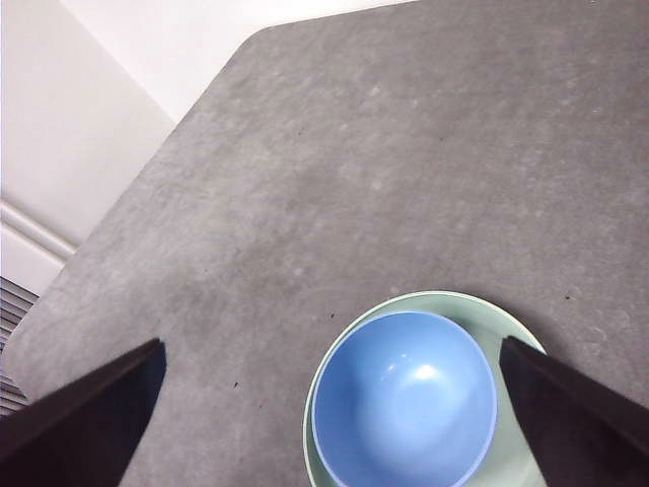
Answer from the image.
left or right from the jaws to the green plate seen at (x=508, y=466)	Right
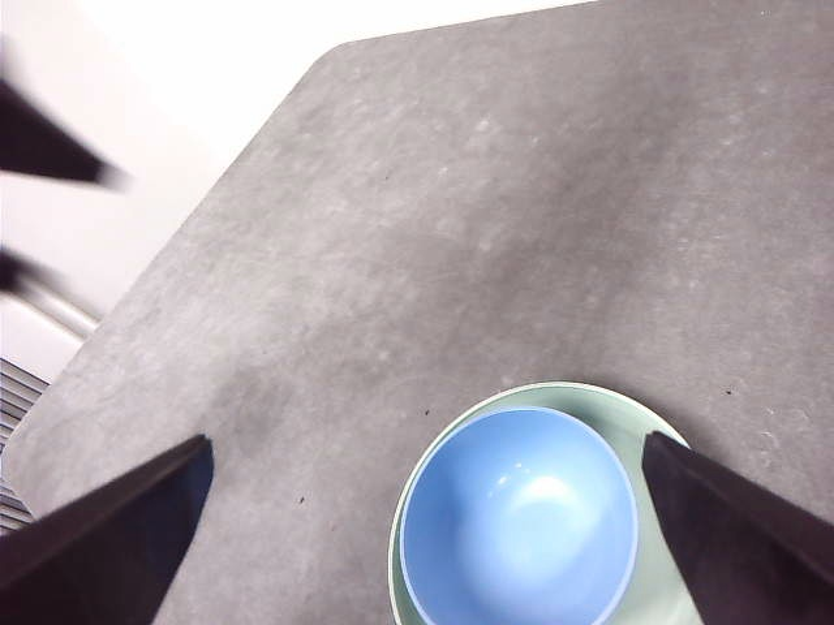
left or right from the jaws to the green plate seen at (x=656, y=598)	Right
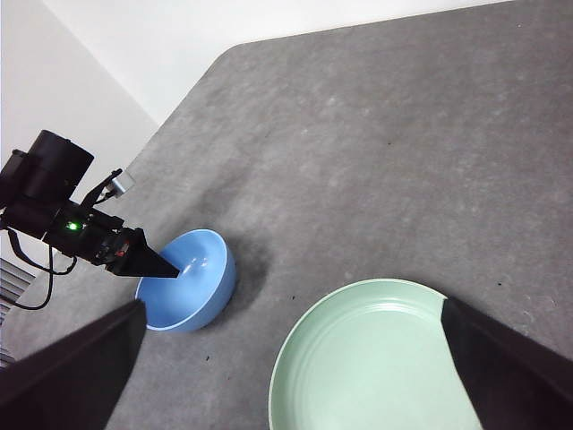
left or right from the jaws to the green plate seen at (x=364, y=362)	Right
